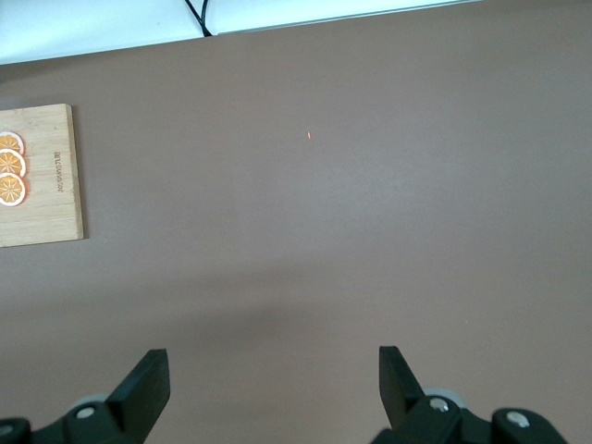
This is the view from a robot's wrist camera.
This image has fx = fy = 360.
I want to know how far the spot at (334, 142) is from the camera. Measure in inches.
23.9 inches
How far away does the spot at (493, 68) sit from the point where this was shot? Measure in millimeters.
594 millimeters
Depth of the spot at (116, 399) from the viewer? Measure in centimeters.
11.5 centimeters
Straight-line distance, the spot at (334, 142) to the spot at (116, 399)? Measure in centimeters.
54.3 centimeters
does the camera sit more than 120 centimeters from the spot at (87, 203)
no
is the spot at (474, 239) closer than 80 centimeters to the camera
yes
